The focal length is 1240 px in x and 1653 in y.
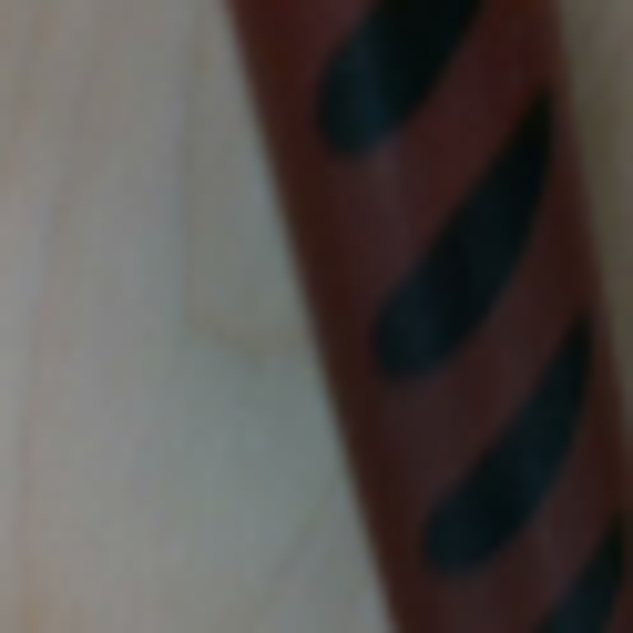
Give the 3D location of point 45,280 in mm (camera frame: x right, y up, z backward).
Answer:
(-19, 2, -90)

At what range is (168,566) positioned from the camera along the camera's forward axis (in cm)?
9.7

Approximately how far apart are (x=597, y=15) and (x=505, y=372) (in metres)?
0.020

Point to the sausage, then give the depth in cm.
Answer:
(444, 280), 7.1 cm

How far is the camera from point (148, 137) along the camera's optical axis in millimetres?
86

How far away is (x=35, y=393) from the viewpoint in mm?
93

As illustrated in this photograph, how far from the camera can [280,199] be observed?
0.075 m

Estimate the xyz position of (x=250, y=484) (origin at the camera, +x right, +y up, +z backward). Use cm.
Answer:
(-0.5, -1.0, -9.4)

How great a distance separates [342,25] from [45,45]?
0.026 meters

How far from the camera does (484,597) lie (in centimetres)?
7.8

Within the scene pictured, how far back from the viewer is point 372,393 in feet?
0.247

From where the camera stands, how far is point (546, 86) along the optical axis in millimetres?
71

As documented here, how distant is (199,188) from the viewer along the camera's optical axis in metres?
0.086

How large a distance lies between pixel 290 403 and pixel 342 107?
0.087ft

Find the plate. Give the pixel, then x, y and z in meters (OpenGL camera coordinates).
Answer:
(66,484), at (-0.019, -0.010, -0.095)

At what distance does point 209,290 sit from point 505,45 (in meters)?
0.029
